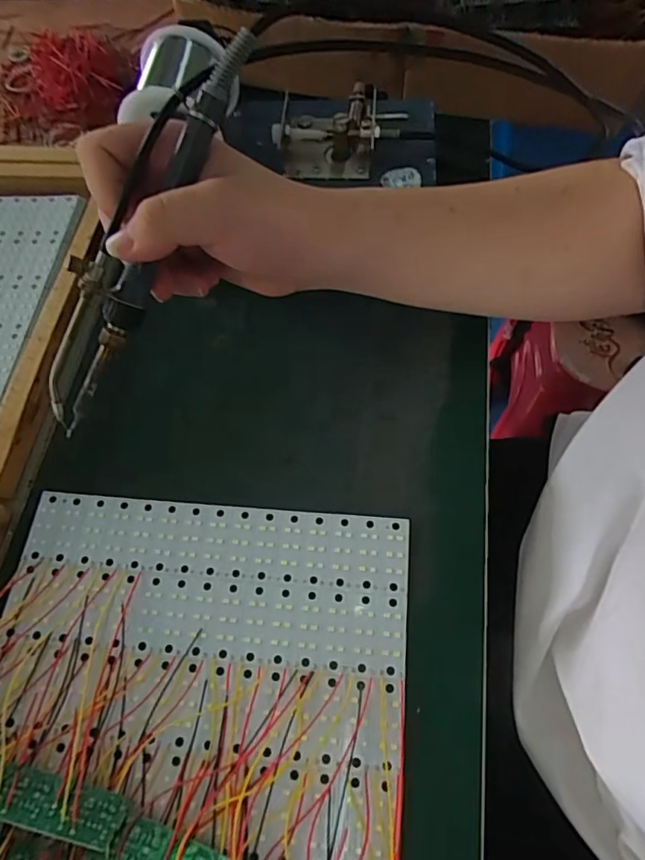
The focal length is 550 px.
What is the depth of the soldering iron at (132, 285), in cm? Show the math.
Edge pixels: (206, 33), (60, 424)
Real size parallel to the image plane ≈ 20.2 cm
Size in pixels = √((206 − 60)² + (424 − 33)²) = 417 px
Depth = focal length × real size / size in pixels = 550 × 20.2 / 417 = 26.6 cm
